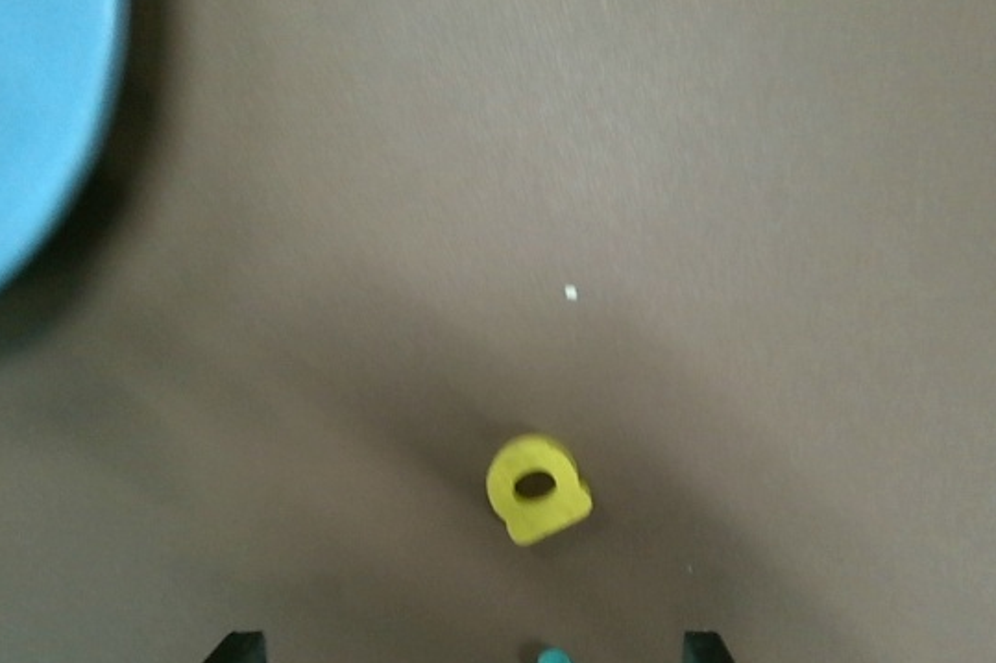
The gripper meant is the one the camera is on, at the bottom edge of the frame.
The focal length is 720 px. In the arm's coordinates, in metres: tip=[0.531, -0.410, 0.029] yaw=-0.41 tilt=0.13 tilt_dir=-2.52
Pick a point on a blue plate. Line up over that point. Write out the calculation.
Blue plate: pixel (24, 0)
Going straight down, the gripper lands at: (492, 575)
Gap right in the image ≈ -0.111 m
Gap up in the image ≈ 0.151 m
Image right, in the arm's axes = (cos(yaw), sin(yaw)) = (cos(-0.41), sin(-0.41)) = (0.917, -0.399)
Image up, in the arm's axes = (-sin(yaw), cos(yaw)) = (0.399, 0.917)
Move = gap right × image right + gap up × image up = -0.111 × (0.917, -0.399) + 0.151 × (0.399, 0.917) = (-0.042, 0.183) m
Goal = tip + move = (0.531, -0.410) + (-0.042, 0.183) = (0.489, -0.227) m
Length of the move = √((-0.042)² + 0.183²) = 0.188 m
Lined up before the move (within 0.02 m)? 0.188 ≥ 0.02, so no
